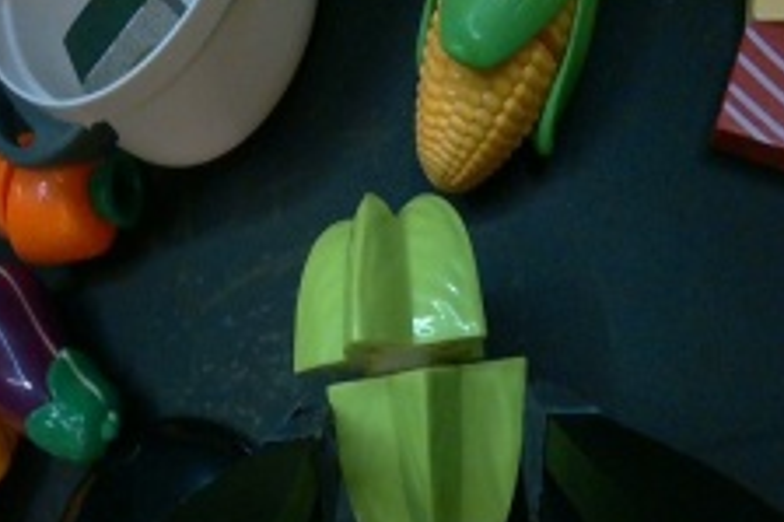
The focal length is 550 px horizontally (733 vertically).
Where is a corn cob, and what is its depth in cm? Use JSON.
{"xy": [470, 120], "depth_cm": 15.7}
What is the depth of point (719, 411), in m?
0.148
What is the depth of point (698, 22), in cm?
16.3
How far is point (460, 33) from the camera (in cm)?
14.7
